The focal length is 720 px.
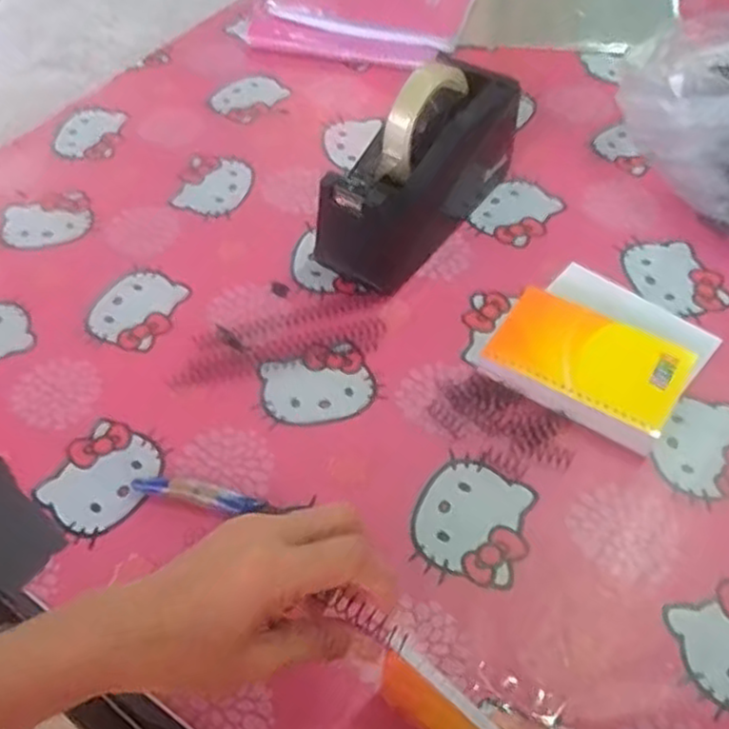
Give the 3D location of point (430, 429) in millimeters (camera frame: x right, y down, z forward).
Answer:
(47, 47, 516)

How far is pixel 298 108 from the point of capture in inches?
30.49

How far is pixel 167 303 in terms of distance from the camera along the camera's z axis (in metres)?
0.605

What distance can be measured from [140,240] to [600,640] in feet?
1.623

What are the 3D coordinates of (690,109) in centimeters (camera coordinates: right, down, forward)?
(26.7, -20.9, 59.0)

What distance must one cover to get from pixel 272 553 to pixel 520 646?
18.3cm

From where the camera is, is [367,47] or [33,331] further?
[367,47]

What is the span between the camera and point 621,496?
0.478 meters

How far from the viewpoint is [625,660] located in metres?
0.415

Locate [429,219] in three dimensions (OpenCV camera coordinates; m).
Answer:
(0.054, -0.120, 0.597)

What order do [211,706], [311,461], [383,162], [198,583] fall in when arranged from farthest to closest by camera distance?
[383,162] → [311,461] → [211,706] → [198,583]

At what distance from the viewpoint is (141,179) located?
0.711m

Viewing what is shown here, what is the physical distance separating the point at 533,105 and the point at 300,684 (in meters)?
0.603

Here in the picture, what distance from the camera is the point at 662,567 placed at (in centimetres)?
44.7

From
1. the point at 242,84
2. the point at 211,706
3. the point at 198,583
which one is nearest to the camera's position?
the point at 198,583

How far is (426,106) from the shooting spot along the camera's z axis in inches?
22.35

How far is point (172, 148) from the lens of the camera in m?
0.742

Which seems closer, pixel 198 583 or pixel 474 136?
pixel 198 583

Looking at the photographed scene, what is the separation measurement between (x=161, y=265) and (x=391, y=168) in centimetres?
22.0

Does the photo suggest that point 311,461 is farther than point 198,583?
Yes

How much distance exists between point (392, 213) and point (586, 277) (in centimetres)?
17.0

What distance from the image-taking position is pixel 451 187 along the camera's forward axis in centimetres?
59.4

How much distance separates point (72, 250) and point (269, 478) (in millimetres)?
310
